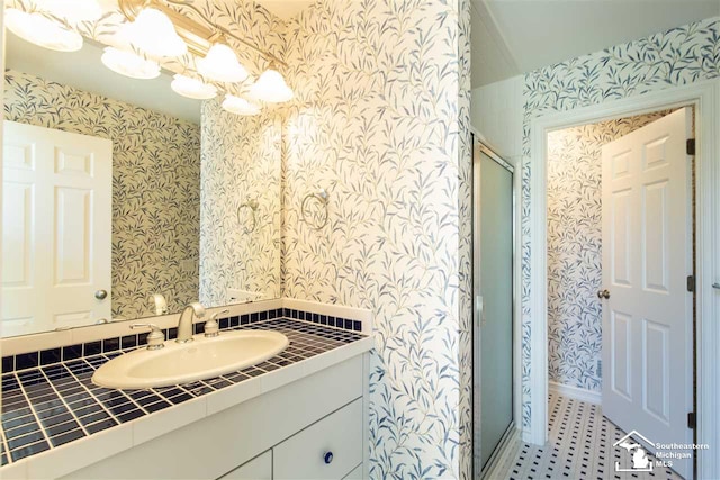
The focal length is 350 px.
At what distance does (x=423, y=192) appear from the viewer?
1327 mm

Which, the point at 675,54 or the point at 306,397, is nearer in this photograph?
the point at 306,397

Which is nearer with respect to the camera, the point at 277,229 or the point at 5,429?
the point at 5,429

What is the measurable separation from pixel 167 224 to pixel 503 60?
6.65 feet

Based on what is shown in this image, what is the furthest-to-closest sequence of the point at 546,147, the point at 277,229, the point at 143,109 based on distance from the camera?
the point at 546,147 > the point at 277,229 > the point at 143,109

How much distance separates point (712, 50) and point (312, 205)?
6.79ft

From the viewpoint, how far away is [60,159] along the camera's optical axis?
1103mm

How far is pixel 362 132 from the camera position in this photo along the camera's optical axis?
1.47 meters

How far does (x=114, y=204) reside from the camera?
121 cm

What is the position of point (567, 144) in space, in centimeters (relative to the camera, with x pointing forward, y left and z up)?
(283, -166, 77)

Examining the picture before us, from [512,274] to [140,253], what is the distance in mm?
1977

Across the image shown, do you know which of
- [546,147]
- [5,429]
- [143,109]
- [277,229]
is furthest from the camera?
[546,147]

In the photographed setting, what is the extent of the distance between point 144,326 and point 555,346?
2907mm

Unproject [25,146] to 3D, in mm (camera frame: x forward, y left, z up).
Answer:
(1028, 975, 272)

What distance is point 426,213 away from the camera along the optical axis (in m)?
1.32

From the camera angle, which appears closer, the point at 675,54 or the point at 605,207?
the point at 675,54

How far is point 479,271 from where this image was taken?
5.22ft

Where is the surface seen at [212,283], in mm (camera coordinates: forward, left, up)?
(1490, 625, -185)

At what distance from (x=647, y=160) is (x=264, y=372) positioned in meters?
2.45

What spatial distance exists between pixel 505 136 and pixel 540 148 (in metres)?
0.23

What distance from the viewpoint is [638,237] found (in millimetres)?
2170

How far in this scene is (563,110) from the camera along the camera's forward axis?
6.93ft

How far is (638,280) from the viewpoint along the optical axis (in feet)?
7.12
